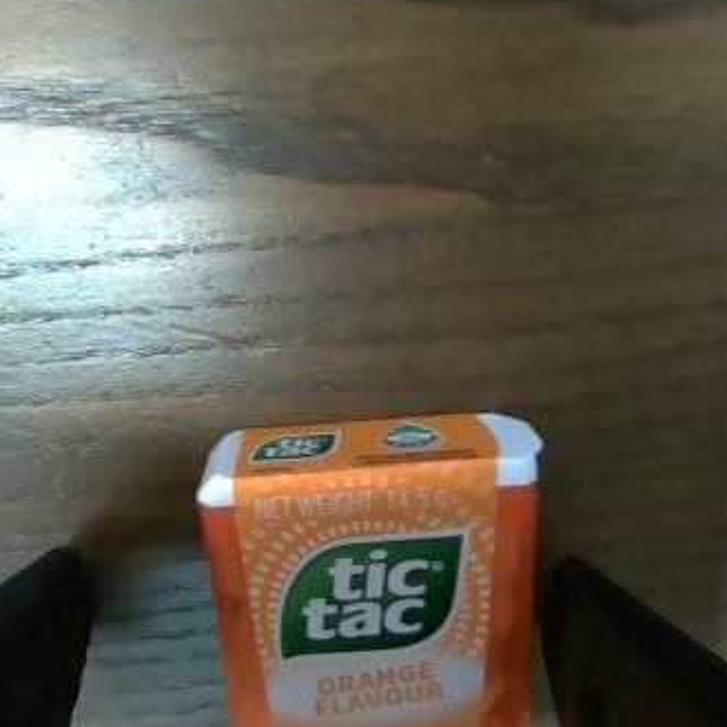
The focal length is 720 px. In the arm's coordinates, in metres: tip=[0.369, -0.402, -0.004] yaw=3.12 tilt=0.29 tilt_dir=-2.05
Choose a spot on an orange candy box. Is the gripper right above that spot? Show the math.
Orange candy box: at (369, 575)
Going straight down, the gripper lands at: (303, 598)
Error right in the picture ≈ 0.007 m
Error up in the picture ≈ 0.010 m
Picture right, in the arm's axes = (cos(yaw), sin(yaw)) = (cos(3.12), sin(3.12)) = (-1.000, 0.022)
Picture up, in the arm's axes = (-sin(yaw), cos(yaw)) = (-0.022, -1.000)
Move = error right × picture right + error up × picture up = 0.007 × (-1.000, 0.022) + 0.010 × (-0.022, -1.000) = (-0.007, -0.010) m
Goal = tip + move = (0.369, -0.402) + (-0.007, -0.010) = (0.362, -0.412) m
Length of the move = √((-0.007)² + (-0.010)²) = 0.012 m
Lined up (within 0.02 m)? 0.012 < 0.02, so yes
